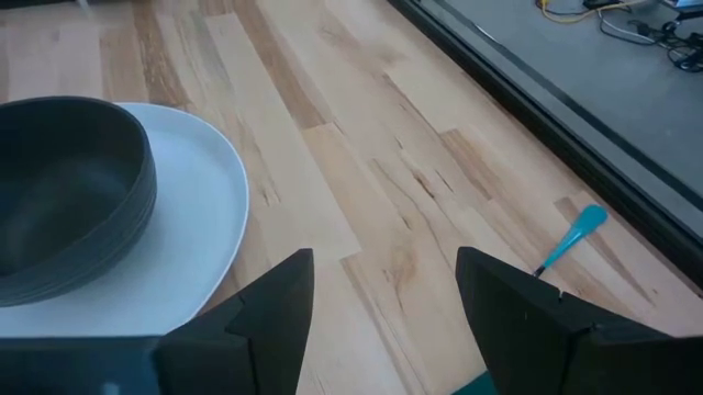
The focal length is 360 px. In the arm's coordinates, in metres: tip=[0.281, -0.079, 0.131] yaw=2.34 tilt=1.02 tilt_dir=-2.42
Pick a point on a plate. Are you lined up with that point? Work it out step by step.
Plate: pixel (145, 297)
Going straight down, the gripper lands at: (352, 373)
Offset right in the image ~ -0.144 m
Offset up in the image ~ 0.046 m
Image right, in the arm's axes = (cos(yaw), sin(yaw)) = (cos(2.34), sin(2.34)) = (-0.696, 0.718)
Image up, in the arm's axes = (-sin(yaw), cos(yaw)) = (-0.718, -0.696)
Move = offset right * image right + offset up * image up = -0.144 * (-0.696, 0.718) + 0.046 * (-0.718, -0.696) = (0.067, -0.135) m
Goal = tip + move = (0.281, -0.079) + (0.067, -0.135) = (0.348, -0.214) m
Length of the move = sqrt(0.067**2 + (-0.135)**2) = 0.151 m
Lined up (within 0.02 m)? 0.151 >= 0.02, so no
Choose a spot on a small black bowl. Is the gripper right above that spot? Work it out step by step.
Small black bowl: pixel (77, 169)
Going straight down, the gripper lands at: (352, 373)
Offset right in the image ~ -0.214 m
Offset up in the image ~ 0.133 m
Image right, in the arm's axes = (cos(yaw), sin(yaw)) = (cos(2.34), sin(2.34)) = (-0.696, 0.718)
Image up, in the arm's axes = (-sin(yaw), cos(yaw)) = (-0.718, -0.696)
Move = offset right * image right + offset up * image up = -0.214 * (-0.696, 0.718) + 0.133 * (-0.718, -0.696) = (0.053, -0.246) m
Goal = tip + move = (0.281, -0.079) + (0.053, -0.246) = (0.334, -0.325) m
Length of the move = sqrt(0.053**2 + (-0.246)**2) = 0.252 m
Lined up (within 0.02 m)? 0.252 >= 0.02, so no
